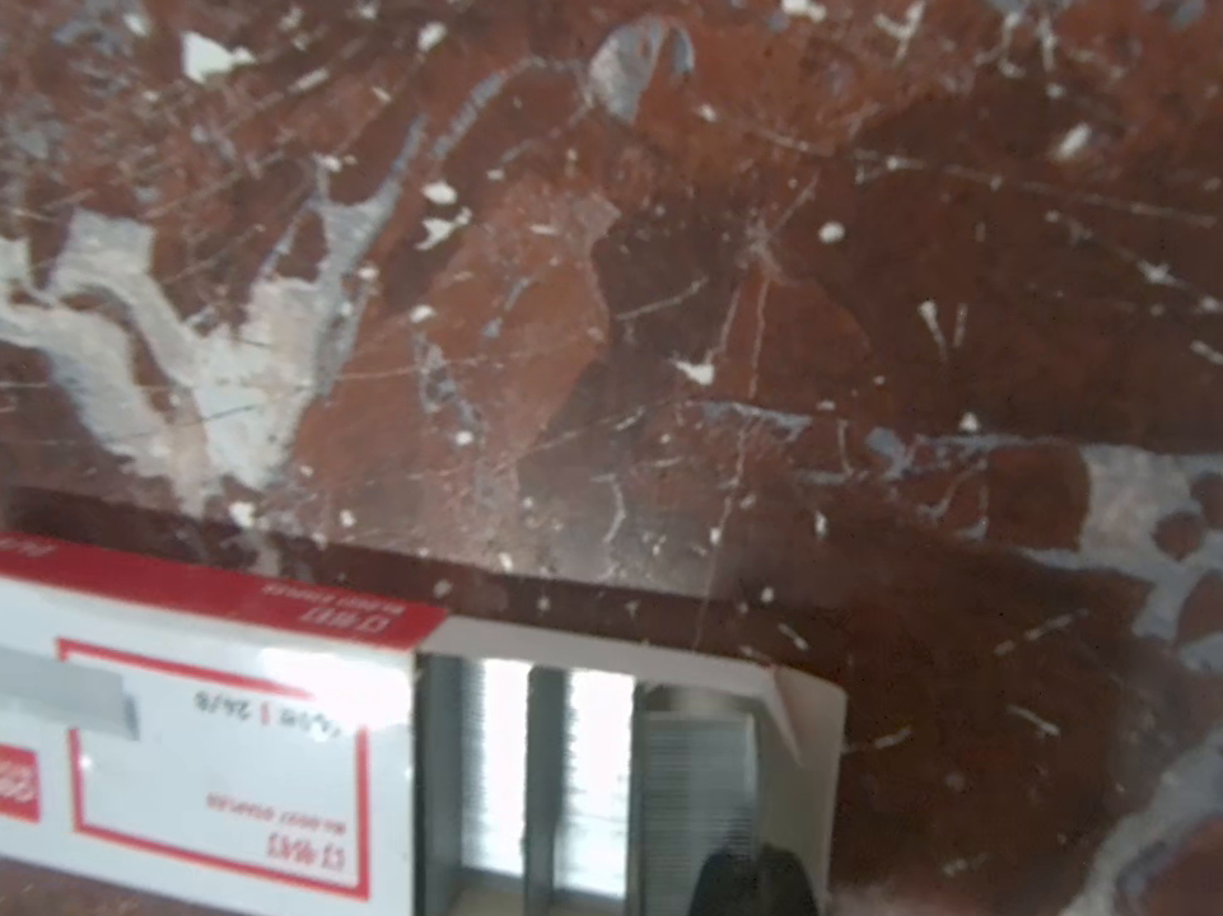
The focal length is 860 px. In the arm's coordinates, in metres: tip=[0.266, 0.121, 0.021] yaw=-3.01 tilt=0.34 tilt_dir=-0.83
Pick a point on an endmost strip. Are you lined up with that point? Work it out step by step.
Endmost strip: at (694, 780)
Spot straight below the gripper: (754, 805)
Error right in the picture ≈ -0.003 m
Error up in the picture ≈ 0.013 m
Picture right, in the arm's axes = (cos(yaw), sin(yaw)) = (cos(-3.01), sin(-3.01)) = (-0.991, -0.131)
Picture up, in the arm's axes = (-sin(yaw), cos(yaw)) = (0.131, -0.991)
Move = error right × picture right + error up × picture up = -0.003 × (-0.991, -0.131) + 0.013 × (0.131, -0.991) = (0.005, -0.012) m
New position = tip + move = (0.266, 0.121) + (0.005, -0.012) = (0.271, 0.109) m
Length of the move = √(0.005² + (-0.012)²) = 0.013 m
Lined up (within 0.02 m)? 0.013 < 0.02, so yes
